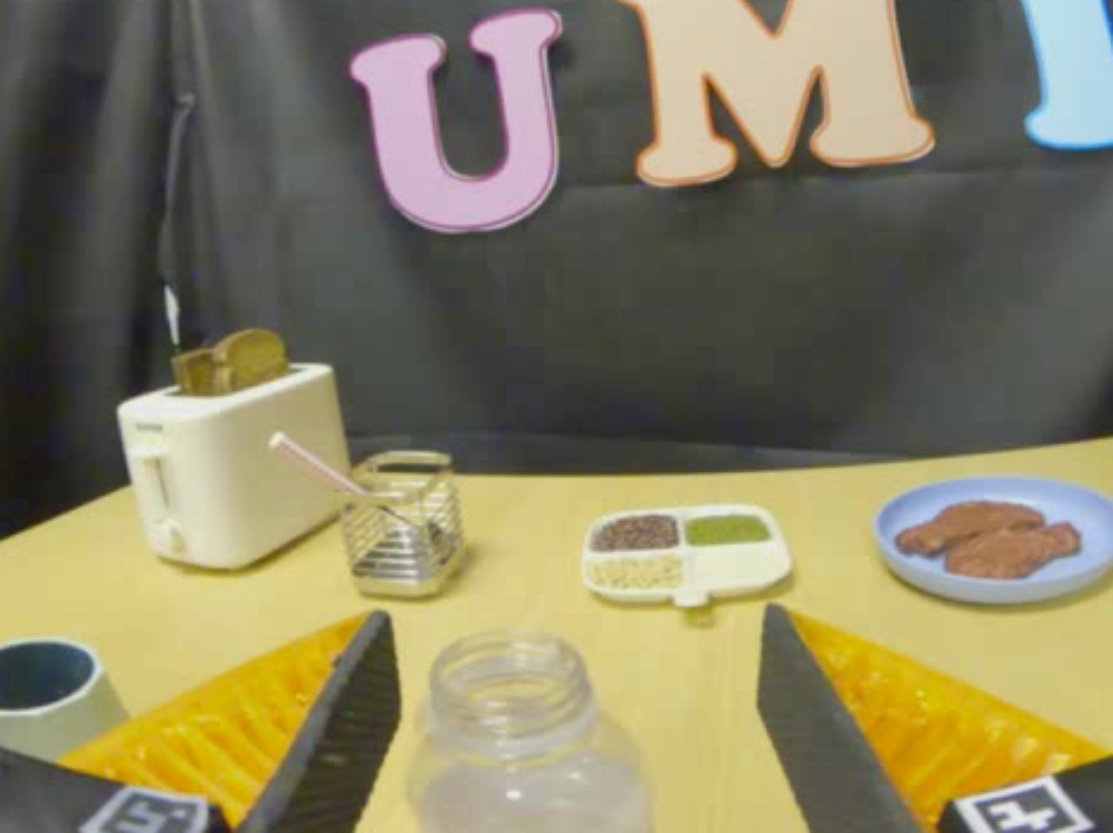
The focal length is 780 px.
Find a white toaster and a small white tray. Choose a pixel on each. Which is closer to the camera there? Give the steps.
White toaster: pixel (228, 500), depth ≈ 57.3 cm
Small white tray: pixel (727, 571), depth ≈ 51.5 cm
Compare the depths: 51.5 < 57.3
Closer to the camera: small white tray
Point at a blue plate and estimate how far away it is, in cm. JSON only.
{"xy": [1075, 507], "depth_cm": 50.4}
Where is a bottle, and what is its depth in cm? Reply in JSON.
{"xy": [536, 817], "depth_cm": 15.0}
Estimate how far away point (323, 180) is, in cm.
105.9
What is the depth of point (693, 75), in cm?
86.5
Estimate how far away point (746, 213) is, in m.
0.866
